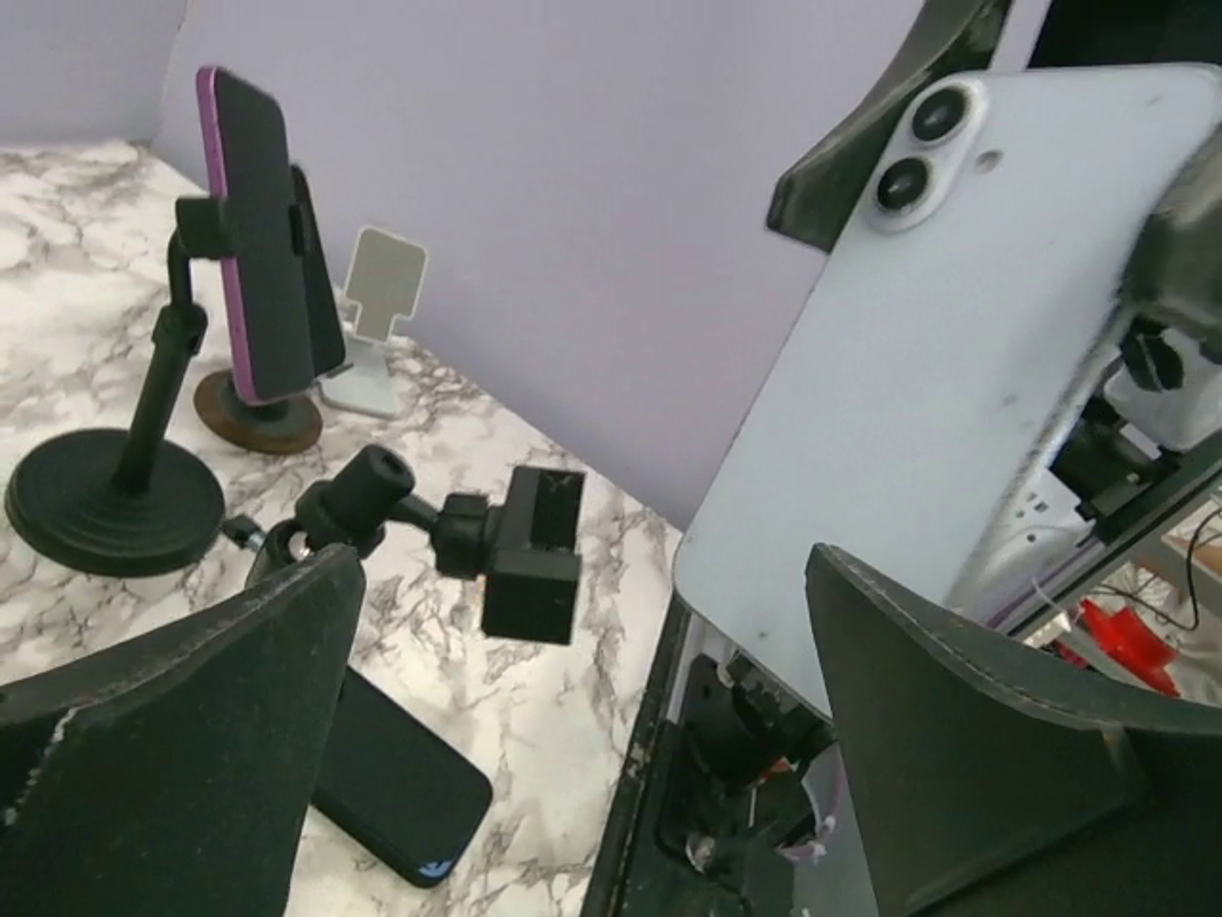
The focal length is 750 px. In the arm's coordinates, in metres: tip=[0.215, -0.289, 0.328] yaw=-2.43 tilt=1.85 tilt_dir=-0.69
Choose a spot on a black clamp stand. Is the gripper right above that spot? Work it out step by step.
Black clamp stand: pixel (520, 543)
Going straight down, the gripper lands: below the image
Error right in the image ≈ -0.002 m
Error up in the image ≈ 0.045 m
Image right, in the arm's axes = (cos(yaw), sin(yaw)) = (cos(-2.43), sin(-2.43)) = (-0.757, -0.653)
Image up, in the arm's axes = (-sin(yaw), cos(yaw)) = (0.653, -0.757)
Move = error right × image right + error up × image up = -0.002 × (-0.757, -0.653) + 0.045 × (0.653, -0.757) = (0.031, -0.033) m
Target = tip + move = (0.215, -0.289) + (0.031, -0.033) = (0.246, -0.322) m
Length of the move = √(0.031² + (-0.033)²) = 0.045 m
Lined up (within 0.02 m)? 0.045 ≥ 0.02, so no
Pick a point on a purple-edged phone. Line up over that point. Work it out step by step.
Purple-edged phone: pixel (239, 115)
Going straight down, the gripper lands: below the image
Error right in the image ≈ -0.166 m
Error up in the image ≈ 0.246 m
Image right, in the arm's axes = (cos(yaw), sin(yaw)) = (cos(-2.43), sin(-2.43)) = (-0.757, -0.653)
Image up, in the arm's axes = (-sin(yaw), cos(yaw)) = (0.653, -0.757)
Move = error right × image right + error up × image up = -0.166 × (-0.757, -0.653) + 0.246 × (0.653, -0.757) = (0.286, -0.078) m
Target = tip + move = (0.215, -0.289) + (0.286, -0.078) = (0.501, -0.367) m
Length of the move = √(0.286² + (-0.078)²) = 0.296 m
Lined up already (within 0.02 m)? 0.296 ≥ 0.02, so no
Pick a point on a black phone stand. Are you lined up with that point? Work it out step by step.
Black phone stand: pixel (107, 501)
Going straight down, the gripper lands: below the image
Error right in the image ≈ -0.172 m
Error up in the image ≈ 0.241 m
Image right, in the arm's axes = (cos(yaw), sin(yaw)) = (cos(-2.43), sin(-2.43)) = (-0.757, -0.653)
Image up, in the arm's axes = (-sin(yaw), cos(yaw)) = (0.653, -0.757)
Move = error right × image right + error up × image up = -0.172 × (-0.757, -0.653) + 0.241 × (0.653, -0.757) = (0.288, -0.070) m
Target = tip + move = (0.215, -0.289) + (0.288, -0.070) = (0.503, -0.359) m
Length of the move = √(0.288² + (-0.070)²) = 0.296 m
Lined up (within 0.02 m)? 0.296 ≥ 0.02, so no
